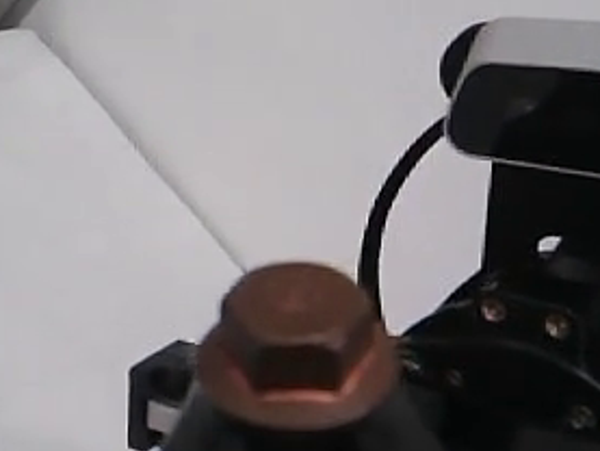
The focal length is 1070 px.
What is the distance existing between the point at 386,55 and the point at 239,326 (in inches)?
30.00

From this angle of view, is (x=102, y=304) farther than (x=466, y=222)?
No

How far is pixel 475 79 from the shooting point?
205 mm

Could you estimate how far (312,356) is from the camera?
0.306 ft

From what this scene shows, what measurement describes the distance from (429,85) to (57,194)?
0.30 metres

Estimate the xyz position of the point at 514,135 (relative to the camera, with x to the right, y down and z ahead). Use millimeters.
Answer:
(42, -18, 208)

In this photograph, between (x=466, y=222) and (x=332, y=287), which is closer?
(x=332, y=287)

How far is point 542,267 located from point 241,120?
696mm

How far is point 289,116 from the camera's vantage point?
88.3cm

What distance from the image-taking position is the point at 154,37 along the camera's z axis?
0.93m

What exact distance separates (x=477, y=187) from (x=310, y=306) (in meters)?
0.74

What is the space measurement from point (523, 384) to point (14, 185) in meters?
0.62

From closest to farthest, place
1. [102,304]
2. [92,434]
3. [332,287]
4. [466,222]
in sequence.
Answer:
[332,287]
[92,434]
[102,304]
[466,222]

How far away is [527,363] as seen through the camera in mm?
193

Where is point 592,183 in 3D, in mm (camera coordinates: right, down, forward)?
(58, -8, 213)

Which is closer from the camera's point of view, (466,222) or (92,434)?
(92,434)

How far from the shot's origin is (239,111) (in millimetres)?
901

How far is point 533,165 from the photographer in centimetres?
21.1

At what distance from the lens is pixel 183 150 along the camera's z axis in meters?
0.93

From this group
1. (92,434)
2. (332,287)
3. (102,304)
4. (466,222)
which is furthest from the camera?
(466,222)

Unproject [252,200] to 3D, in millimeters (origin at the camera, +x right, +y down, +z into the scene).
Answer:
(-41, -21, 908)

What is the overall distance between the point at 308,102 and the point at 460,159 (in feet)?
0.45

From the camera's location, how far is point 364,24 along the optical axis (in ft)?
2.77
